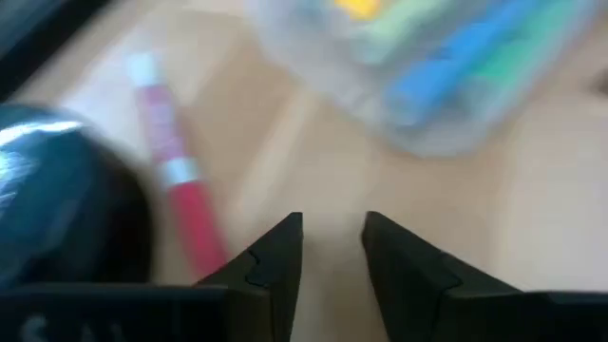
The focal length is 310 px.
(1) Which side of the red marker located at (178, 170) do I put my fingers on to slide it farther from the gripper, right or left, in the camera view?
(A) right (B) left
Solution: A
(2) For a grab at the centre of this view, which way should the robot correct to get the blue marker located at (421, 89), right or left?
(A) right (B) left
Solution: A
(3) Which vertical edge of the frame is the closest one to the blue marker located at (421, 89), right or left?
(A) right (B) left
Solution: A
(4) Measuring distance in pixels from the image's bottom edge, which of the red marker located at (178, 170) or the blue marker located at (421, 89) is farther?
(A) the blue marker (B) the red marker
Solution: A
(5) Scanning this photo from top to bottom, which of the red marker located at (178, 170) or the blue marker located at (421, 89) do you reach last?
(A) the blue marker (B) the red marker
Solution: B
